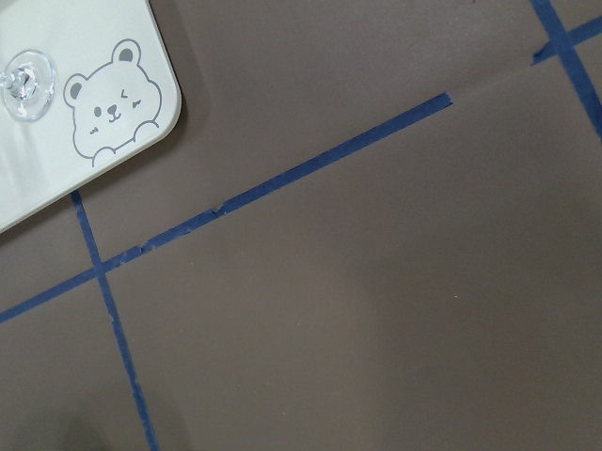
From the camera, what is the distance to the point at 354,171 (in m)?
0.31

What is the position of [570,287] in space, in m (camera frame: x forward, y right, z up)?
(0.268, 0.165, -0.039)

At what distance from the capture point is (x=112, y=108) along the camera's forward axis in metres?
0.39

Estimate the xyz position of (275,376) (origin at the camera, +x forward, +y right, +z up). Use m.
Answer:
(0.332, -0.021, -0.116)

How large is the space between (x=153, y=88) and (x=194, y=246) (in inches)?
5.51

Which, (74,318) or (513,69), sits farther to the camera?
(74,318)

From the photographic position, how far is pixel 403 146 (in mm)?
303

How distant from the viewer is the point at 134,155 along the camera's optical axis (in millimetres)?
380

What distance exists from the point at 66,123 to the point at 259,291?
9.71 inches

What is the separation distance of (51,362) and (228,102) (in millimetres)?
295

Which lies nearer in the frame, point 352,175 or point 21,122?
point 352,175

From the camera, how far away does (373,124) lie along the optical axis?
0.31 meters

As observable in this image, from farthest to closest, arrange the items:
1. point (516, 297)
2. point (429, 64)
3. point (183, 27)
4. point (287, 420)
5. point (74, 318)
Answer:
point (74, 318) → point (183, 27) → point (287, 420) → point (429, 64) → point (516, 297)

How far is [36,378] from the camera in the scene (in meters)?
0.41

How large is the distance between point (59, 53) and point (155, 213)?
0.19 meters

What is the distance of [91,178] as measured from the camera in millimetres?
388

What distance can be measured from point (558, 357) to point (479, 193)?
0.11m

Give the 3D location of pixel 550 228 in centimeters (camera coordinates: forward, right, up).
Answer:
(27.2, 15.5, -0.3)

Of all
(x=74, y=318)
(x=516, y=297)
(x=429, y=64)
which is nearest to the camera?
(x=516, y=297)

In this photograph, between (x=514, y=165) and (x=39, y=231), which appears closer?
(x=514, y=165)

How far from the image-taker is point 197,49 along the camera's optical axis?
0.36m

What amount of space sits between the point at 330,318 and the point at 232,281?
0.277 feet

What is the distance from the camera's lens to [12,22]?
0.43 metres
